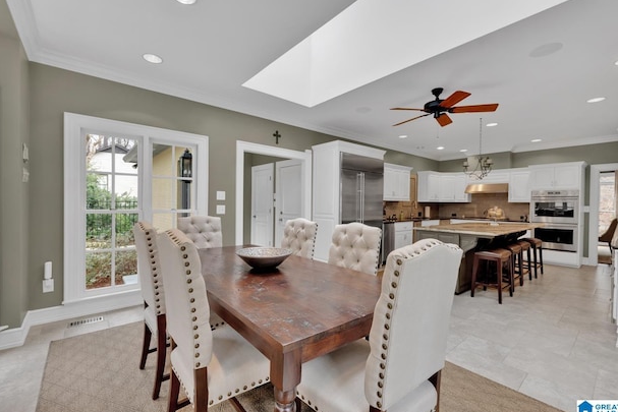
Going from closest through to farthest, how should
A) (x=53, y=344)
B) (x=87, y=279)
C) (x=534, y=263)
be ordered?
(x=53, y=344), (x=87, y=279), (x=534, y=263)

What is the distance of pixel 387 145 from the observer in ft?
21.5

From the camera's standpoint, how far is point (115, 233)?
10.4 feet

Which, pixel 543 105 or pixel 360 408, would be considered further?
pixel 543 105

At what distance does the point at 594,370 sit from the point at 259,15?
3.69 m

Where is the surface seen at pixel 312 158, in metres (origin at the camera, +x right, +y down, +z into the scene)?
(0.05, -0.86, 4.96)

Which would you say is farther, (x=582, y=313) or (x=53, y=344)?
(x=582, y=313)

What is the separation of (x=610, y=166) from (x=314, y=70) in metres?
6.14

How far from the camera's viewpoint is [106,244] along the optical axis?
312cm

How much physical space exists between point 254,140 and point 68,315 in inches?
117

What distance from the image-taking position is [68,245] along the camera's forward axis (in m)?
2.81

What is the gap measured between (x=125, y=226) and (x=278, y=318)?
9.56 feet

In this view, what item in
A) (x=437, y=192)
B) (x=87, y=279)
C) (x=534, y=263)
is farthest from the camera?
(x=437, y=192)

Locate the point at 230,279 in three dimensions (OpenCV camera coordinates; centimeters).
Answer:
(-48, 44, 169)

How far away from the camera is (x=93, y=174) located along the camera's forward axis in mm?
3018

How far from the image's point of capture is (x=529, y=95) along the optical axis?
11.5ft

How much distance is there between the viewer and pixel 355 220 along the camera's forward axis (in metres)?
5.02

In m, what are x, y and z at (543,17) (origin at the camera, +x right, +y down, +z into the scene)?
(1.75, -1.41, 2.07)

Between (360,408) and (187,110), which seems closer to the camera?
(360,408)

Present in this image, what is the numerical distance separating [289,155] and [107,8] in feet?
9.51

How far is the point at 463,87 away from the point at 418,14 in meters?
1.05

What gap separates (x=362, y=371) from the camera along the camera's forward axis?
1203 millimetres

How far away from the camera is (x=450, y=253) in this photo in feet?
3.43
